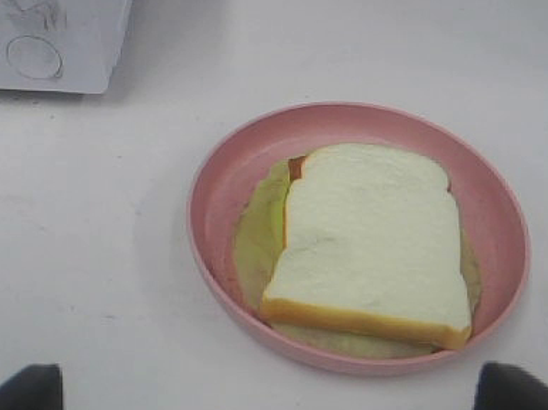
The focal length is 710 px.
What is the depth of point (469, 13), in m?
0.645
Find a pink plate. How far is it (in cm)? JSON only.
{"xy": [286, 134], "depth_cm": 49.5}
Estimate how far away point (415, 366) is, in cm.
37.6
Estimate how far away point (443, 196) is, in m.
0.421
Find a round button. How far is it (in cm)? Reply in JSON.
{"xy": [33, 56], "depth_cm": 48.8}
